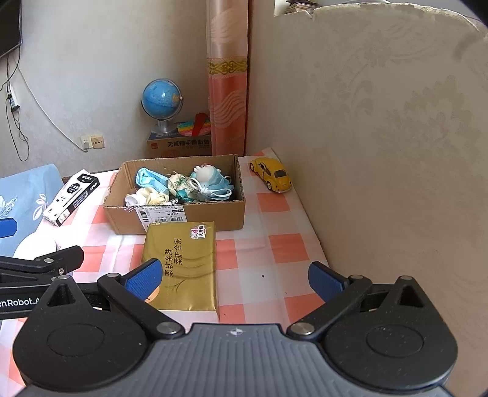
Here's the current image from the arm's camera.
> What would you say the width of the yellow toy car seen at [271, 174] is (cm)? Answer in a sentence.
The estimated width of the yellow toy car seen at [271, 174] is 5.4 cm.
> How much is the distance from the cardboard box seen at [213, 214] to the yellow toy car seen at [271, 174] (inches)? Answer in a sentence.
From the cardboard box seen at [213, 214] to the yellow toy car seen at [271, 174] it is 6.6 in.
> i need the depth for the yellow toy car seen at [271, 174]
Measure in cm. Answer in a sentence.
The yellow toy car seen at [271, 174] is at a depth of 44.8 cm.
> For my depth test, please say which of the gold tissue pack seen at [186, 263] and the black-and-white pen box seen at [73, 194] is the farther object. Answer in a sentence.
Of the gold tissue pack seen at [186, 263] and the black-and-white pen box seen at [73, 194], the camera is farther from the black-and-white pen box.
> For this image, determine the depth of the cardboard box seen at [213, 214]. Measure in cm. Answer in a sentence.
The depth of the cardboard box seen at [213, 214] is 34.2 cm.
